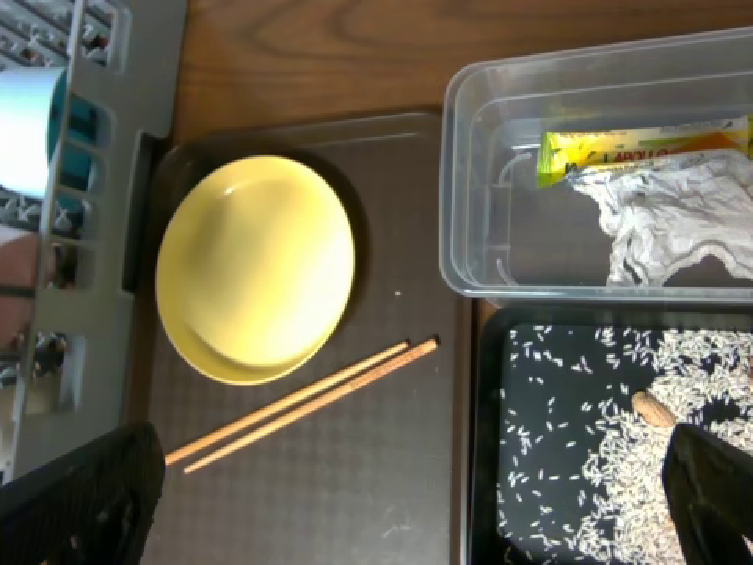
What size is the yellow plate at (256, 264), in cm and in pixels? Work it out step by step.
True size ≈ 18.4 cm
Opposite edges: (255, 157), (255, 383)
Size in pixels = 383 − 157 = 226 px
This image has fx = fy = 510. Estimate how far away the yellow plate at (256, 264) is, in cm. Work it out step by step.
Distance = focal length × true size / size in pixels = 510 × 18.4 / 226 = 41.5 cm
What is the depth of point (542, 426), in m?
0.34
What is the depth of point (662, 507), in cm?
31.1
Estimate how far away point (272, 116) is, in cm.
44.7
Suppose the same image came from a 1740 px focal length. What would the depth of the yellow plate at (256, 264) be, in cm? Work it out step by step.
Distance = focal length × true size / size in pixels = 1740 × 18.4 / 226 = 141.7 cm
